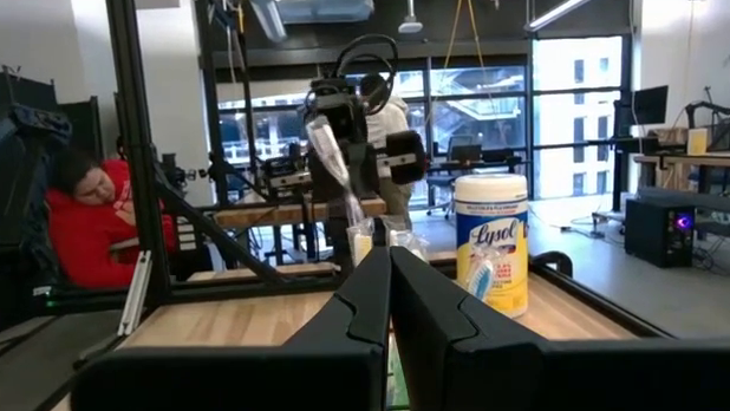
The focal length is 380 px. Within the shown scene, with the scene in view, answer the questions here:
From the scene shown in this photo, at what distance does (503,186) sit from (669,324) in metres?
2.195

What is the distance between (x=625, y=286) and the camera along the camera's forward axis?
8.393 ft

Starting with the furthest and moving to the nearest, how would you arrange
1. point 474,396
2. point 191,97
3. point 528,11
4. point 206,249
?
point 528,11
point 191,97
point 206,249
point 474,396

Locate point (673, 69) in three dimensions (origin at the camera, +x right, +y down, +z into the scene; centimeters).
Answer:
(353.1, -155.8, 437.6)

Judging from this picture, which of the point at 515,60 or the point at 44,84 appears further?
the point at 515,60

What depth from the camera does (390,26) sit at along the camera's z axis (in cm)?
456.0

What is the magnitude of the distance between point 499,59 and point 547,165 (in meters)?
1.486

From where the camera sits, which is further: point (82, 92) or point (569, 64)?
point (569, 64)

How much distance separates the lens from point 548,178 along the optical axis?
499.4 cm

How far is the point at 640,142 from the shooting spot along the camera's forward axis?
3509mm

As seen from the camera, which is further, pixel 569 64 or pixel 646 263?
pixel 569 64

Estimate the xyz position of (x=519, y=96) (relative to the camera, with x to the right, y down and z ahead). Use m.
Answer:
(1.937, -1.375, 4.821)

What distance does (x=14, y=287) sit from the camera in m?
0.687

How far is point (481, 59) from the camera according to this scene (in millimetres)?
4708

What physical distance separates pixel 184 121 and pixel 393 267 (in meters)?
3.550

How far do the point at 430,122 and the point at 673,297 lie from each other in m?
3.155

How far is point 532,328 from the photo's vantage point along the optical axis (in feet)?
1.797

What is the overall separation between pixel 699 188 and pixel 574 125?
195.1 cm

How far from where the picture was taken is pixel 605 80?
4807 mm

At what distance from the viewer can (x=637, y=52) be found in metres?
4.483

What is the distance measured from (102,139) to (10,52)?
0.891 meters

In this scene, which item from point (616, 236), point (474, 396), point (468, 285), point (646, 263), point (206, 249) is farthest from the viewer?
point (616, 236)

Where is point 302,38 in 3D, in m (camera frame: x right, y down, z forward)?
(-0.729, -1.966, 4.463)
